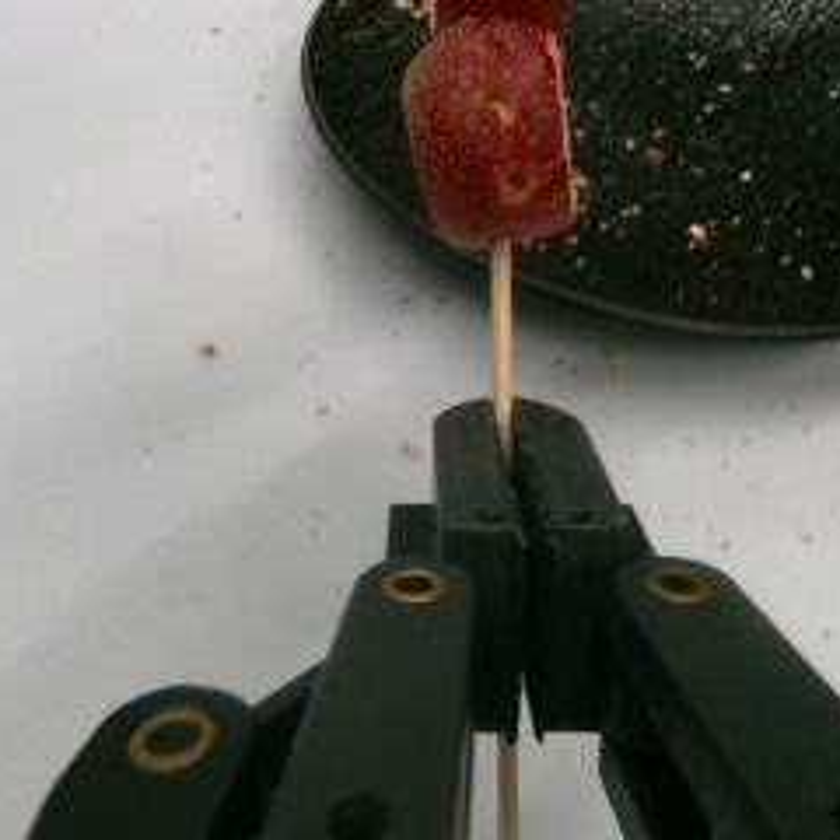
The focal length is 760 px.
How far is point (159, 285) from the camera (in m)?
0.191
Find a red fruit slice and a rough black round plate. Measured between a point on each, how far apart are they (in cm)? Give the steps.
Red fruit slice: at (481, 78), depth ≈ 8.2 cm
Rough black round plate: at (803, 159), depth ≈ 22.6 cm
Difference in the image plane ≈ 11.5 cm
Depth difference = 22.6 - 8.2 = 14.4 cm
Total distance = sqrt(difference in the image plane^2 + depth difference^2) = sqrt(11.5^2 + 14.4^2) = 18.4 cm
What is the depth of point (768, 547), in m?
0.160
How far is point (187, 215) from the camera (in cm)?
20.6
